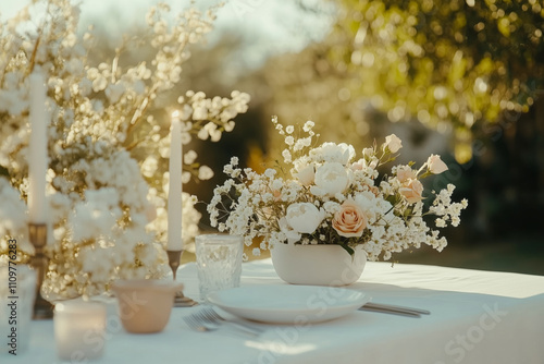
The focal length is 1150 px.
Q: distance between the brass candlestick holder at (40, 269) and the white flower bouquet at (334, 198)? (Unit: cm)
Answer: 59.2
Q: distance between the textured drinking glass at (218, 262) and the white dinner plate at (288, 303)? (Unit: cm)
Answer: 16.4
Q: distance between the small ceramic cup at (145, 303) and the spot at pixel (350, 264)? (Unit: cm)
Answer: 53.2
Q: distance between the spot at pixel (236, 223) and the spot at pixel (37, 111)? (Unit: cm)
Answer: 53.8
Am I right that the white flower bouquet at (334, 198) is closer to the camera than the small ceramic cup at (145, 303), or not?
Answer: No.
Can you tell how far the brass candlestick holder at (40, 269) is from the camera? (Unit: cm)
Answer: 158.6
